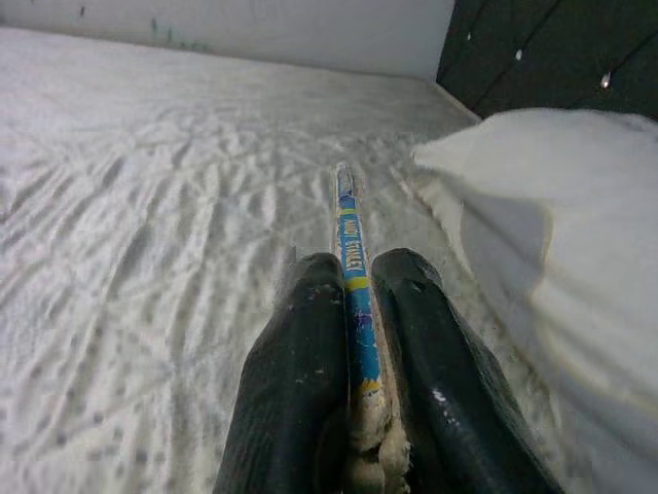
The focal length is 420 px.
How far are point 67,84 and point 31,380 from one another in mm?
718

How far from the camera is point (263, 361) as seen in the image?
0.207 ft

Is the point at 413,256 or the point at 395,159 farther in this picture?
the point at 395,159

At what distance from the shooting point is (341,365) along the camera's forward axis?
0.200 ft

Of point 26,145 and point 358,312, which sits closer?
point 358,312

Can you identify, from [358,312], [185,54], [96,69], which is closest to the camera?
[358,312]

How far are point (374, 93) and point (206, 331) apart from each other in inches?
35.26

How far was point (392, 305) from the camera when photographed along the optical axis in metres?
0.073

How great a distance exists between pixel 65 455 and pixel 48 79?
0.820 metres

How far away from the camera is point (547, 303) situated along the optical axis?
1.047 ft

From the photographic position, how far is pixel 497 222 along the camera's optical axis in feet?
1.310

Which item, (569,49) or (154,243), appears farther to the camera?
(569,49)

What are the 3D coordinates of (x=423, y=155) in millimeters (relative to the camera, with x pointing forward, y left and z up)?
(569, -123, 126)

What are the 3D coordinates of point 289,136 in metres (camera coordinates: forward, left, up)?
(0.740, 0.076, 0.199)

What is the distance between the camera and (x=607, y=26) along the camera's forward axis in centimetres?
64.6

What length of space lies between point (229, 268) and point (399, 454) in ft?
1.229

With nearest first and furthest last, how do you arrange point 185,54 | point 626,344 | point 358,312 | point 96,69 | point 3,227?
point 358,312 → point 626,344 → point 3,227 → point 96,69 → point 185,54

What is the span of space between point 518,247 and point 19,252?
458 millimetres

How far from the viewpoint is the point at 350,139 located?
0.771m

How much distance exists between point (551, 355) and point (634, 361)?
0.064m

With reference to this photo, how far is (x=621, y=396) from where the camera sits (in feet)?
0.836

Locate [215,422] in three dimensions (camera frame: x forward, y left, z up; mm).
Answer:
(282, 79, -118)

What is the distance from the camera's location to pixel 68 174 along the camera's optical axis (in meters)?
0.523
